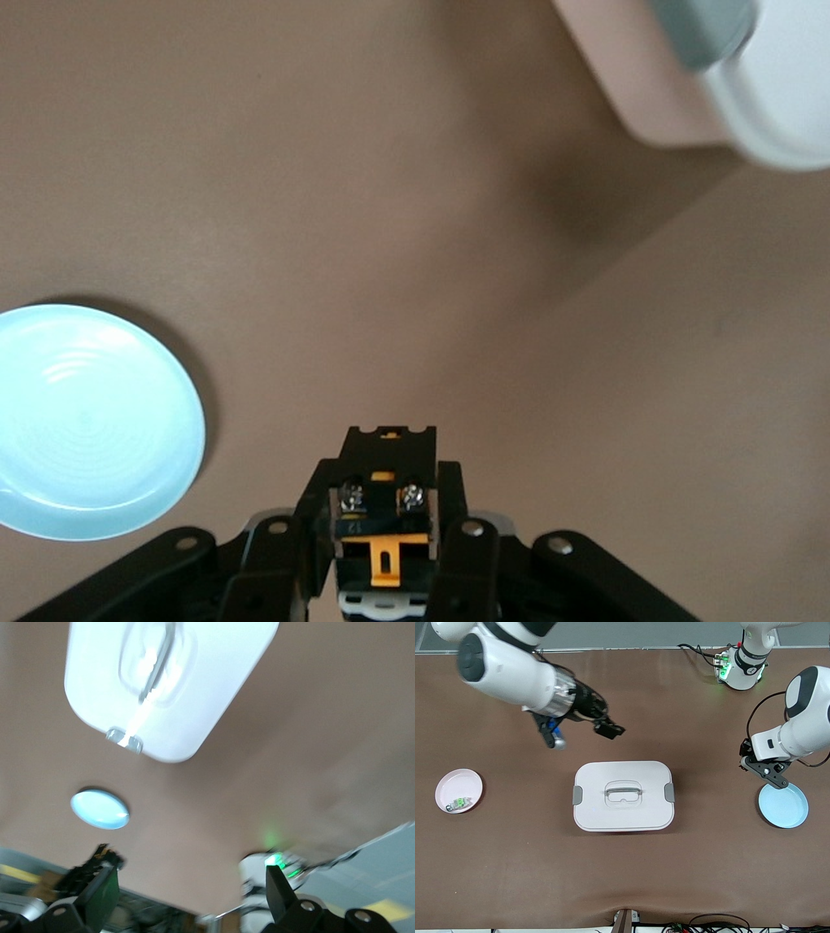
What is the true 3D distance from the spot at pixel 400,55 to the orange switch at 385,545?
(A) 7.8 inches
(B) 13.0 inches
B
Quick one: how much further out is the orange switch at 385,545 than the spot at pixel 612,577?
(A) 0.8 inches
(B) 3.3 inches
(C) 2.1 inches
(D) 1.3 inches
D
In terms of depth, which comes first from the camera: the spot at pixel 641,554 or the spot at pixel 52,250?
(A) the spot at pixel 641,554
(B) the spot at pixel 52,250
B
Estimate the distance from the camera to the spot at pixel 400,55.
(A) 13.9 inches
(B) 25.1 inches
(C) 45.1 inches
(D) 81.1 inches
A
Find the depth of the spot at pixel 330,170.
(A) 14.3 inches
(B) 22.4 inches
A
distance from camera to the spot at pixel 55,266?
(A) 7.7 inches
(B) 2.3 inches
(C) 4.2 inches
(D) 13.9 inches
D
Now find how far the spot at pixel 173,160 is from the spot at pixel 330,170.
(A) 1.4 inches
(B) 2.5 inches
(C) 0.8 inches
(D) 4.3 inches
D
